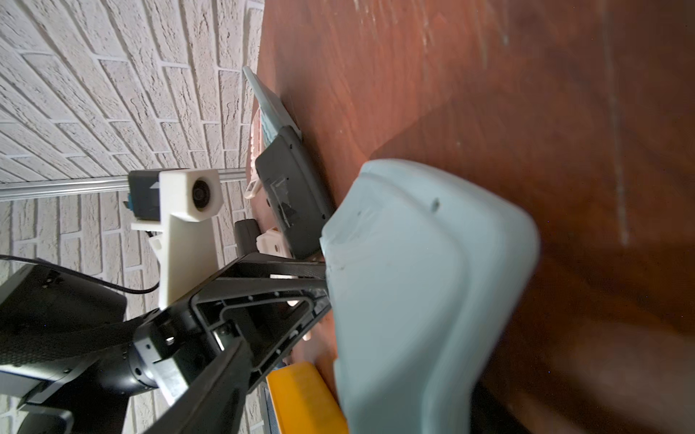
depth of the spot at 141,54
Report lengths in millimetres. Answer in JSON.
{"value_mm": 412}

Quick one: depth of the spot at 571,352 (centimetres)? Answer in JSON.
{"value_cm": 7.1}

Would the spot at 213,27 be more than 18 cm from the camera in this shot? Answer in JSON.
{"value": true}

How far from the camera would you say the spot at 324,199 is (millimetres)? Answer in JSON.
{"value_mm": 204}

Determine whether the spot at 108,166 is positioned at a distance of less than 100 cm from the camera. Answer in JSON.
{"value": true}

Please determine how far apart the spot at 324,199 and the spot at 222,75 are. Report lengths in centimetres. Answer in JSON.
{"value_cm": 42.8}

